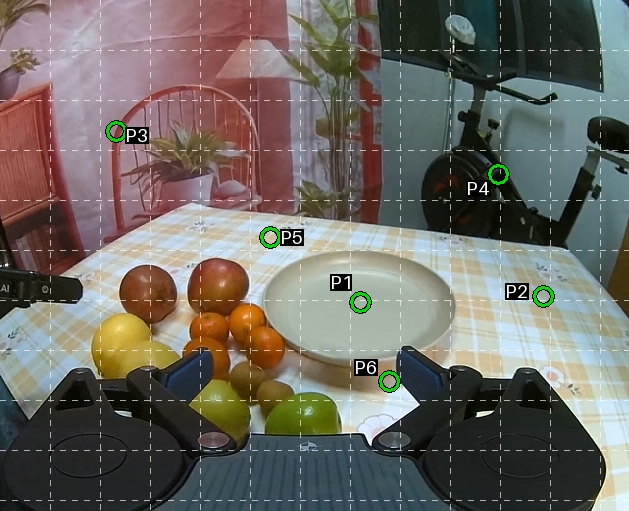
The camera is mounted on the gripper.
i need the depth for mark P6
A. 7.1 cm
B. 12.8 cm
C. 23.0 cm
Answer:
C
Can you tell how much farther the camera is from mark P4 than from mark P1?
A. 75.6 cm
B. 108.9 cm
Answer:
A
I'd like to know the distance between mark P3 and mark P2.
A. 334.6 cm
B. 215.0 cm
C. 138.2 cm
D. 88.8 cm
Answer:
D
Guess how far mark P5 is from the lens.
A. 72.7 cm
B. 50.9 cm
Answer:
B
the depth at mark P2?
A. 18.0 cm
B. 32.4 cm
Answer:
B
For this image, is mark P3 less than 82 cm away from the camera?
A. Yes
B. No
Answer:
A
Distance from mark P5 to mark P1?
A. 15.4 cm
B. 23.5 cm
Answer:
B
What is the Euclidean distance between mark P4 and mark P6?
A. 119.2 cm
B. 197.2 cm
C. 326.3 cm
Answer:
A
